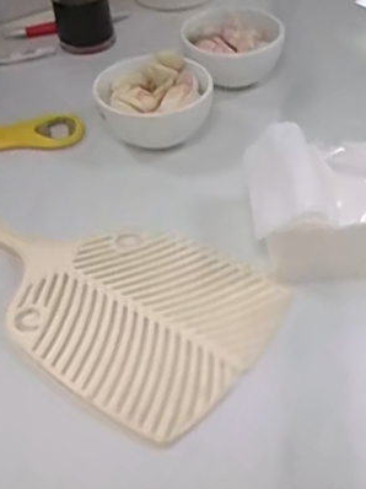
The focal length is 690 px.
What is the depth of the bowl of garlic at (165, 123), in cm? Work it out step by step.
Edges: (92, 93), (213, 93)
Real size ≈ 10.5 cm
Size in the image = 213 - 92 = 121 px
Depth = focal length × real size / size in the image = 690 × 10.5 / 121 = 59.9 cm
